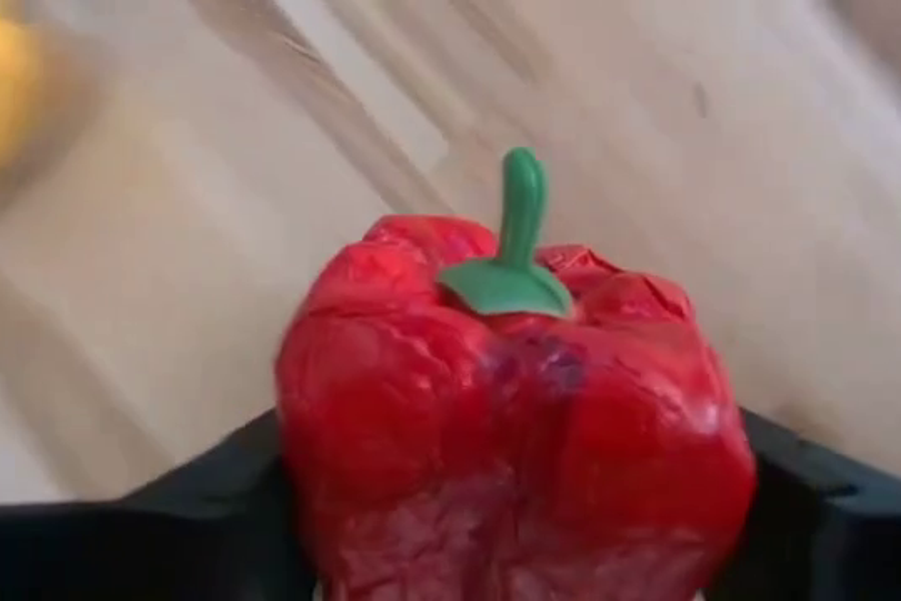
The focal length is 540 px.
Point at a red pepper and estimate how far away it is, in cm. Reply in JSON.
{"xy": [518, 419], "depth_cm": 6.5}
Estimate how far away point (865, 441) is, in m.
0.119
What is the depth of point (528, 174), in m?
0.075
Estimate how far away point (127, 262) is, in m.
0.135
